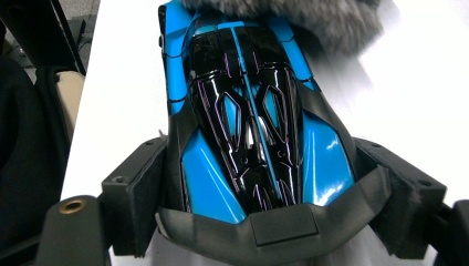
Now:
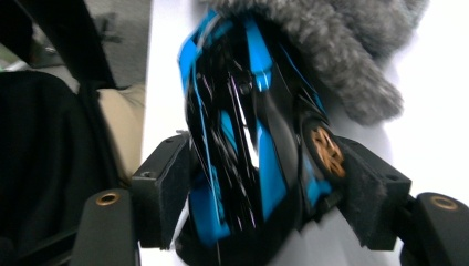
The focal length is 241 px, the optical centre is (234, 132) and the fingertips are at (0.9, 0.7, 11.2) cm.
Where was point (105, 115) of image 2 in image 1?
[61, 95]
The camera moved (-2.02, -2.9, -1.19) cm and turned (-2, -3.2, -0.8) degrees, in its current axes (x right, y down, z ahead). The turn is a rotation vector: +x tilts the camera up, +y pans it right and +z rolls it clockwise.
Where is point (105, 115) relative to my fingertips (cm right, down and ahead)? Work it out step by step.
Match in image 1: (61, 95)
Lens distortion: small
Without the rotation = (61, 95) rotated by (2, 3.2, 0.8) degrees = (80, 86)
Parallax in y = 86 - 115 = -29 px
Pixels from centre = 86 - 132 = -46 px
Depth = (focal length * move down - pixels from centre * move ahead) / parallax = (241 * (-2.9) - (-46) * (-1.19)) / (-29) = (-698.9 - 54.74) / (-29) = -753.64 / (-29) = 26.0 cm
Right of the camera = (x - centre x) * depth / focal length = (105 - 234) * 26.0 / 241 = -13.9 cm
Down from the camera = (y - centre y) * depth / focal length = (115 - 132) * 26.0 / 241 = -1.8 cm
Offset = (right, down, depth) - fingertips = (-13.9, -1.8, 26.0) - (0.9, 0.7, 11.2) = (-14.8, -2.5, 14.8) cm
Would the fingertips close on that exact spot? no
